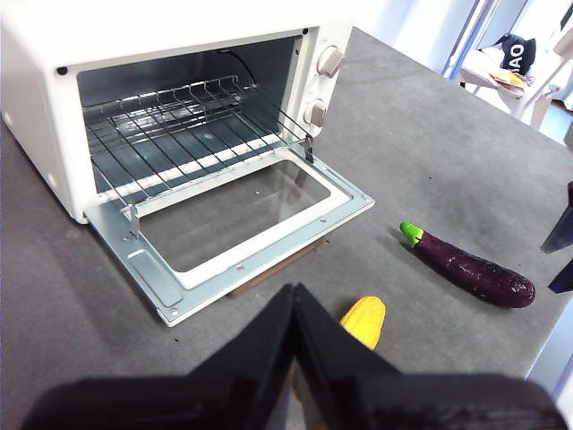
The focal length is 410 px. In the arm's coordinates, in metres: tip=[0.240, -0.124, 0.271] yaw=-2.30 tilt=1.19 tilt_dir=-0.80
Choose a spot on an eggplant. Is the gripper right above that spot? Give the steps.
Eggplant: pixel (492, 282)
Spot straight below the gripper: below the picture
Error right in the picture ~ 0.273 m
Error up in the picture ~ 0.228 m
Picture right, in the arm's axes = (cos(yaw), sin(yaw)) = (cos(-2.30), sin(-2.30)) = (-0.666, -0.746)
Picture up, in the arm's axes = (-sin(yaw), cos(yaw)) = (0.746, -0.666)
Move = error right * picture right + error up * picture up = 0.273 * (-0.666, -0.746) + 0.228 * (0.746, -0.666) = (-0.012, -0.356) m
Goal = tip + move = (0.240, -0.124) + (-0.012, -0.356) = (0.228, -0.480) m
Length of the move = sqrt((-0.012)**2 + (-0.356)**2) = 0.356 m
Lined up (within 0.02 m)? 0.356 >= 0.02, so no
